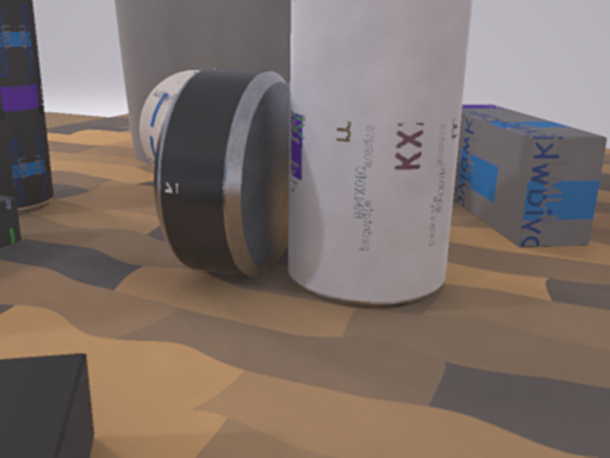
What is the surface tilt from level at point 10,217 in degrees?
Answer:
approx. 90 deg
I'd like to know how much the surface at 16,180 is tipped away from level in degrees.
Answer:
approx. 90 deg
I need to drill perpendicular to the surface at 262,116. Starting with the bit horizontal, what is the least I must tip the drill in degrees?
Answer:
approx. 0 deg
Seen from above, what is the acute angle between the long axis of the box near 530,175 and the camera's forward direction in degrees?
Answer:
approx. 9 deg
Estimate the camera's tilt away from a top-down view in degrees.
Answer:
approx. 72 deg
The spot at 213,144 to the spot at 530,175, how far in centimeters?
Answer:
approx. 15.9 cm
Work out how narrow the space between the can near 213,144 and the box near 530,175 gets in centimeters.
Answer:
approx. 10.6 cm
